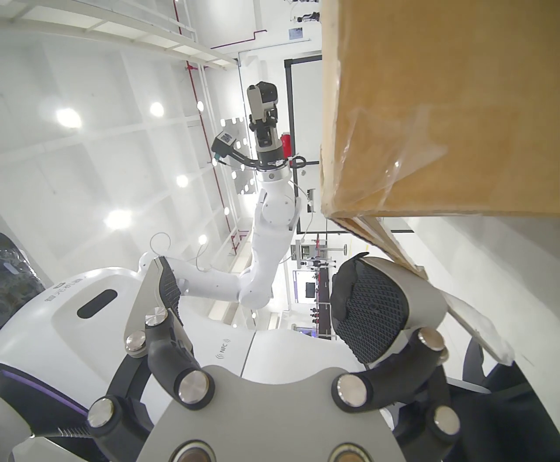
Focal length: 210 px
In camera coordinates, point 257,119 has a depth of 0.385 m.
The camera sees point 312,97 at a depth of 0.760 m.
Out of point 269,175 and point 78,291, the one further from the camera is point 269,175.
The range from the camera to point 264,135 is 0.404 m.
